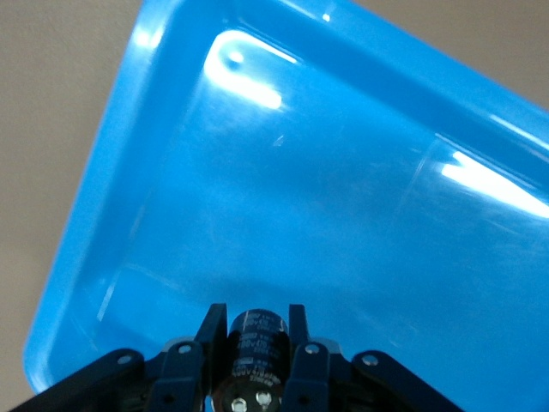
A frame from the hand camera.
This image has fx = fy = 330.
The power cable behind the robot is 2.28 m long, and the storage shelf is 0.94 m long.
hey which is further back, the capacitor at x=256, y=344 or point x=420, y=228 Point x=420, y=228
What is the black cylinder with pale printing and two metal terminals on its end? A capacitor
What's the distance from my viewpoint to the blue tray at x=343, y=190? 17.8 centimeters
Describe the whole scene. A shiny blue tray rests on a plain beige surface, with bright light reflecting off it. At the bottom edge, black gripper fingers are on either side of a dark cylindrical capacitor. Nothing else can be seen in the visible part of the tray.
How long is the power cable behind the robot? The power cable is 2.28 m long.
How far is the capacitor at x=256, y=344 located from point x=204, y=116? 11.3 centimeters
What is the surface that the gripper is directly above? A blue tray
